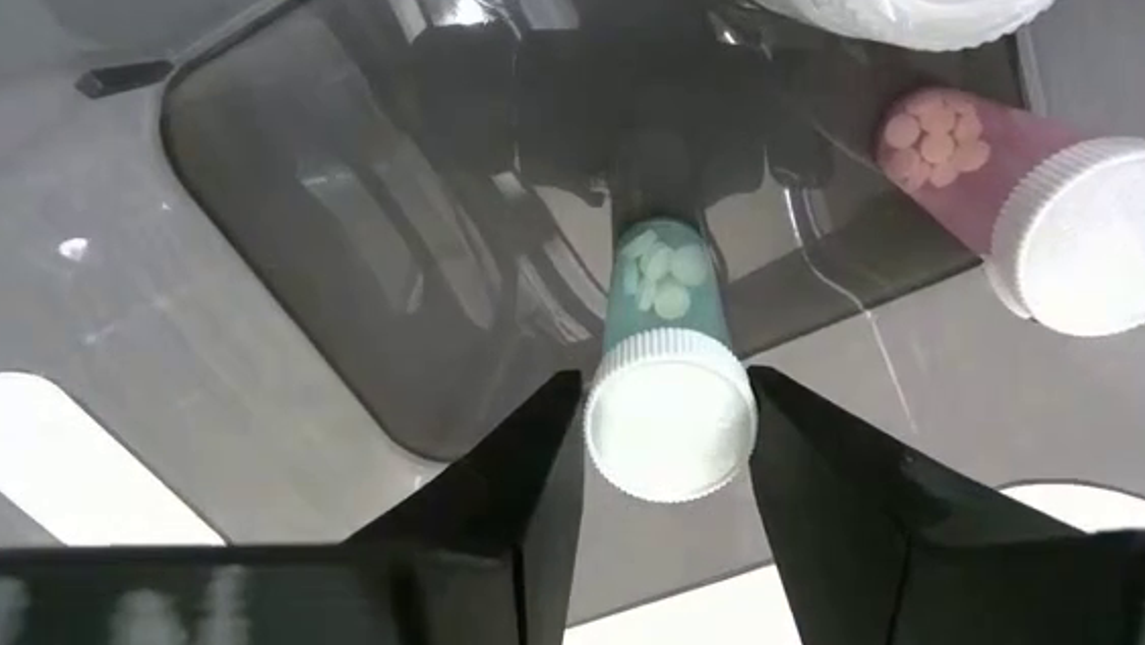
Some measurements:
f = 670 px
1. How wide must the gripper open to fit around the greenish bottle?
20 millimeters
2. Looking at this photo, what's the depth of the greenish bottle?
92 millimeters
